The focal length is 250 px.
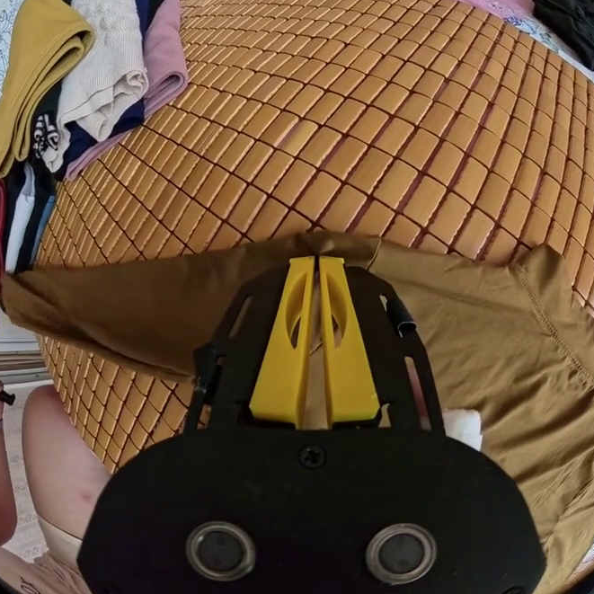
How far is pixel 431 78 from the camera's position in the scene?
151mm

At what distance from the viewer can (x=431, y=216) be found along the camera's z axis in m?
0.157

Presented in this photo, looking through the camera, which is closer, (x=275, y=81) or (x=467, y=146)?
(x=467, y=146)

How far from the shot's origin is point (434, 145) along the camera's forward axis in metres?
0.154

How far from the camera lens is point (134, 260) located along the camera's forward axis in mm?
231

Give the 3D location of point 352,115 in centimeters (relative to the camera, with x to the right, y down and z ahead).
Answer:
(4.6, -15.1, 17.1)

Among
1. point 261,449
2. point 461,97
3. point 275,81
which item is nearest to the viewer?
point 261,449

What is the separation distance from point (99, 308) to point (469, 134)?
0.404m

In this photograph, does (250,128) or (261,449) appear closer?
(261,449)

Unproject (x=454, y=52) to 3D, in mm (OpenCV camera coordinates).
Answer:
(160, -243, 142)

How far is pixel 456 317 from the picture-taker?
0.509 ft

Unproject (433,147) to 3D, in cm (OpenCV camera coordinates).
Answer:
(10.7, -11.4, 15.4)

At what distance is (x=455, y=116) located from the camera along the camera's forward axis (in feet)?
0.488

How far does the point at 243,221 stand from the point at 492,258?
0.196 m

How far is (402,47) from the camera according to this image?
0.157m

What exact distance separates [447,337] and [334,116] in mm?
199

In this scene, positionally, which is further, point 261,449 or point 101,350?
point 101,350

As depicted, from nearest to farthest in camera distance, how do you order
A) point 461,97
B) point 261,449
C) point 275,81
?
point 261,449 → point 461,97 → point 275,81

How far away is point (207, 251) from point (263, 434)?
0.588ft

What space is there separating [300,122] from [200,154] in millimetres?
104

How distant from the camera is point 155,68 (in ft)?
0.630

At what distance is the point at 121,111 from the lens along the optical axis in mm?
191

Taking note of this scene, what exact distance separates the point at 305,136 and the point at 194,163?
0.114 meters
